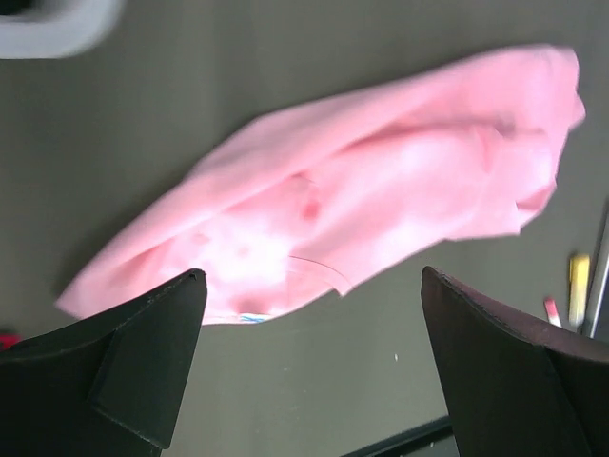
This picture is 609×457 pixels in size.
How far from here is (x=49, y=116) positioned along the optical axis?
244mm

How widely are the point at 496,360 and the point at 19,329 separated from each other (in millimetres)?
316

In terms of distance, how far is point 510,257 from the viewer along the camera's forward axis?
19.12 inches

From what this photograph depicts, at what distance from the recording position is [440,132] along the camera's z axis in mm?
346

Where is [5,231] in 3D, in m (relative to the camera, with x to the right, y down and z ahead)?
(-0.207, 0.002, 0.250)

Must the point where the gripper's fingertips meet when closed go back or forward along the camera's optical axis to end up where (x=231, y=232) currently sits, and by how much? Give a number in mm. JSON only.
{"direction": "forward", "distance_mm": 144}

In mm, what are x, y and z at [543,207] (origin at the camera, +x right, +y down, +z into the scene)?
(311, -29, 488)

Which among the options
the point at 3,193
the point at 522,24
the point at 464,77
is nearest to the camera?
the point at 3,193

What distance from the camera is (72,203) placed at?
0.861 feet

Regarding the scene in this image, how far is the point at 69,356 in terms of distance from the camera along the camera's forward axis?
0.067 metres

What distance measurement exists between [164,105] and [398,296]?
0.997 feet

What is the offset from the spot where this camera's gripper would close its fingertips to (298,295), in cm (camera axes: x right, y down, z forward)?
(-1.1, 4.3, 19.8)

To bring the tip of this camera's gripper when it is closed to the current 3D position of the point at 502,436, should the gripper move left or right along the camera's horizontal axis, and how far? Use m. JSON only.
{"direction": "right", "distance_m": 0.043}

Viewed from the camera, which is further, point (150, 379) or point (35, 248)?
point (35, 248)

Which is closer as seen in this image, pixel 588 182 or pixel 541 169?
pixel 541 169

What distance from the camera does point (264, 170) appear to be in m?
0.282

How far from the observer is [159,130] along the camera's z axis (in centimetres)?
27.4

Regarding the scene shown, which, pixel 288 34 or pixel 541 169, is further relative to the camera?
pixel 541 169

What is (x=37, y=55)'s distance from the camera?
0.154 meters

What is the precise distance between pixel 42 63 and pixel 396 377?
0.455m

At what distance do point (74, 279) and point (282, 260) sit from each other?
0.527 ft

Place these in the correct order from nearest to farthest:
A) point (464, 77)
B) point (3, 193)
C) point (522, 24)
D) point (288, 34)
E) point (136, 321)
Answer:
point (136, 321) < point (3, 193) < point (288, 34) < point (464, 77) < point (522, 24)

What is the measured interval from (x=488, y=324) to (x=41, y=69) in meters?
0.290

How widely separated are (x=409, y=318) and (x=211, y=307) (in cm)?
23.6

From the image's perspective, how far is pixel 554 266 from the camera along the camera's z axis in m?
0.532

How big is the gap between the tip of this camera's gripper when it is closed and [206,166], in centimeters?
16.9

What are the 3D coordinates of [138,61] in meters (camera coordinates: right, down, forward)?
(-0.120, -0.117, 0.258)
